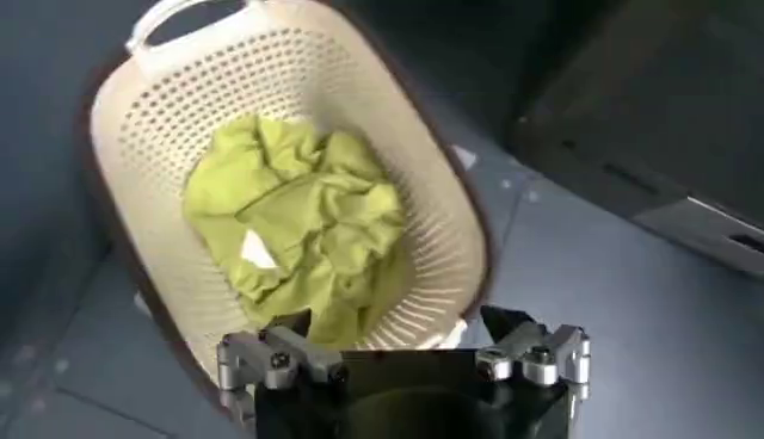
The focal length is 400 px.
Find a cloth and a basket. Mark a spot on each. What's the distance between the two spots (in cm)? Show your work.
Cloth: at (305, 233), depth ~ 51.4 cm
Basket: at (145, 143), depth ~ 45.1 cm
Gap in the image plane ~ 20.2 cm
Depth gap = 51.4 - 45.1 = 6.3 cm
Total distance = sqrt(gap in the image plane**2 + depth gap**2) = sqrt(20.2**2 + 6.3**2) = 21.2 cm
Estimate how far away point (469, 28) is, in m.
0.696
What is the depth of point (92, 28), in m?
0.606
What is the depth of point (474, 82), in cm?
66.8
